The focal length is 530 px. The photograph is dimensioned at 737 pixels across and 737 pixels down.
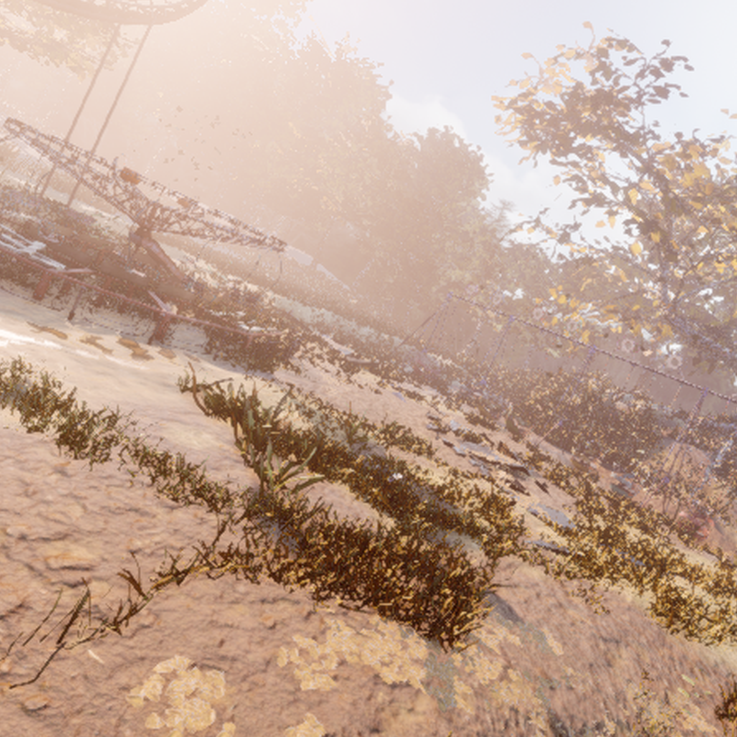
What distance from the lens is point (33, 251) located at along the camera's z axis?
15.7 m

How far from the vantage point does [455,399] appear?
32060mm

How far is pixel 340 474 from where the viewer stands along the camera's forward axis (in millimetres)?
11212

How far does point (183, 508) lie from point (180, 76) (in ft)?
254

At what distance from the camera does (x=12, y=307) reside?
44.7 ft

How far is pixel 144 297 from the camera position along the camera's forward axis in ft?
66.7

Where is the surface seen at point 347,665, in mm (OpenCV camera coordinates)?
(-180, 3166, 6218)

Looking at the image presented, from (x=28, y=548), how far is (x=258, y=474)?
4001mm

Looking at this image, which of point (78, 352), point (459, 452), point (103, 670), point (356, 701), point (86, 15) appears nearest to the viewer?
point (103, 670)

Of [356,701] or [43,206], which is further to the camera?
[43,206]

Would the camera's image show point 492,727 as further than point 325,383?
No

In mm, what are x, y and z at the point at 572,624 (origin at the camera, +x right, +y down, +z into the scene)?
(3557, 4317, 9323)

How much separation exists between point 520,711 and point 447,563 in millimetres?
2922

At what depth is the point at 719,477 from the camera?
2911cm

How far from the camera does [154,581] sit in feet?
20.5

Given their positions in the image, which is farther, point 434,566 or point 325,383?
point 325,383

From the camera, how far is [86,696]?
4731mm

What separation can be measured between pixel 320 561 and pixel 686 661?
24.4ft

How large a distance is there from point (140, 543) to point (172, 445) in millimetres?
2979

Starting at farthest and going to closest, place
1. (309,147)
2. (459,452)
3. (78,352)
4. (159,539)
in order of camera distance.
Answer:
(309,147)
(459,452)
(78,352)
(159,539)

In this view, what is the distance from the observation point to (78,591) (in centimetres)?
572

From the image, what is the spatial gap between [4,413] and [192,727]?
230 inches

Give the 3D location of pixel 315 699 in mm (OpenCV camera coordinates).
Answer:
(-460, 3148, 5607)
